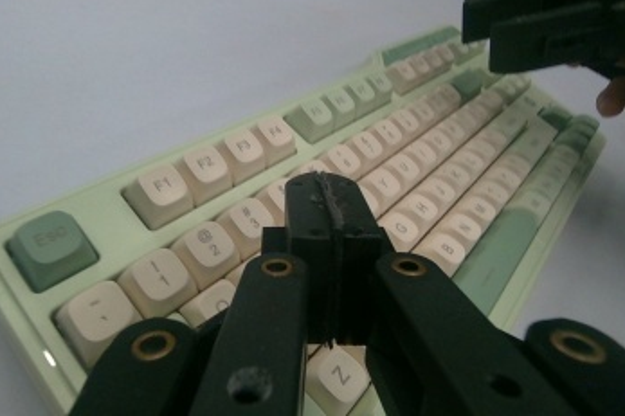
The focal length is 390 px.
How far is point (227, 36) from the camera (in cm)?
28.1
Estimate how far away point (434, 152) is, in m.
0.204
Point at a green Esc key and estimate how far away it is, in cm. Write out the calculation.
Pixel: (51, 249)
Edge pixels: (18, 266), (81, 231)
Apparent span = √((81 − 18)² + (266 − 231)²) = 72 px
Actual span ≈ 1.9 cm
Depth = focal length × actual span ÷ apparent span = 390 × 1.9 ÷ 72 = 10.3 cm
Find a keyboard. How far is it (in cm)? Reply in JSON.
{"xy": [467, 153], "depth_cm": 20.9}
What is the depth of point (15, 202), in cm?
15.7
